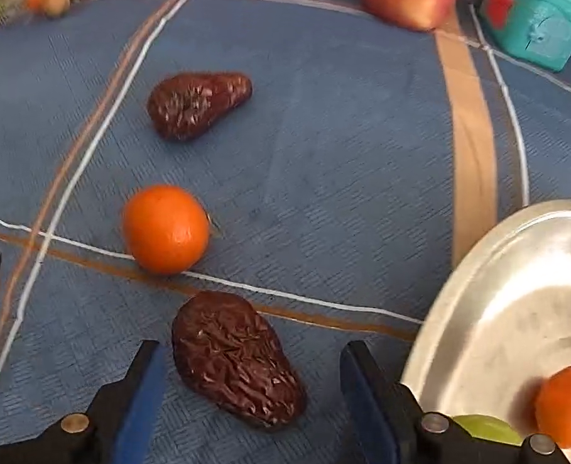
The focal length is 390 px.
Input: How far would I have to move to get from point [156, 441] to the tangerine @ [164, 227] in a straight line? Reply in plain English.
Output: Straight line: 8.4 centimeters.
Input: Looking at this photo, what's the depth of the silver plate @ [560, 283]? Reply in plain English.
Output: Depth: 16.3 centimeters.
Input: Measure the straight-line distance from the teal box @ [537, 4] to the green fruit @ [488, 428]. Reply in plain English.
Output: It's about 28.5 centimeters.
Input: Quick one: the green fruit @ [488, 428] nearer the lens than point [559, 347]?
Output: Yes
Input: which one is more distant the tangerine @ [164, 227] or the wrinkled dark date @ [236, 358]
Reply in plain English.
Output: That's the tangerine.
